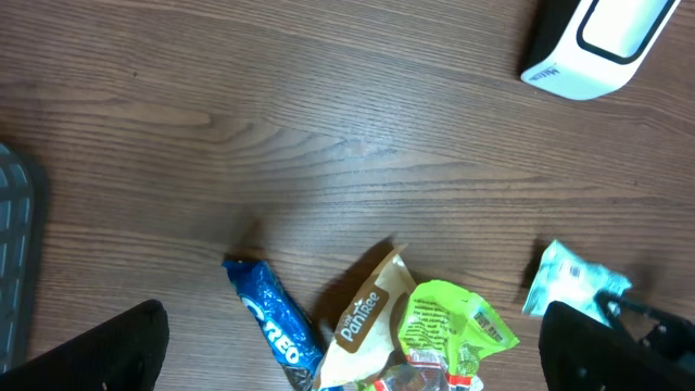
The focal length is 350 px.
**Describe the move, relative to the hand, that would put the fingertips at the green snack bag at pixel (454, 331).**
right by 9.4 centimeters / down by 17.2 centimeters / forward by 15.6 centimeters

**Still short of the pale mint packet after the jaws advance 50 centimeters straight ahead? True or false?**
false

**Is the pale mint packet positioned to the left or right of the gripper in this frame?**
right

